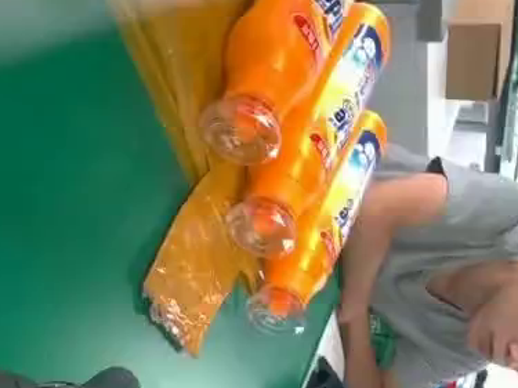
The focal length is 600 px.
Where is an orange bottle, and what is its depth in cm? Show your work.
Location: (281, 39)
Endpoints: (239, 20), (322, 62)
Span in pixels = sqrt((322 - 239)^2 + (62 - 20)^2) = 93 px
Actual span ≈ 7.2 cm
Distance = focal length * actual span / span in pixels = 600 * 7.2 / 93 = 46.5 cm
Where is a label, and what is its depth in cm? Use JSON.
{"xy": [354, 176], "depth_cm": 64.9}
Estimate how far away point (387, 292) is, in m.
0.998
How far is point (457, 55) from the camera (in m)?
1.423
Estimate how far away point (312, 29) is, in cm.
46.3
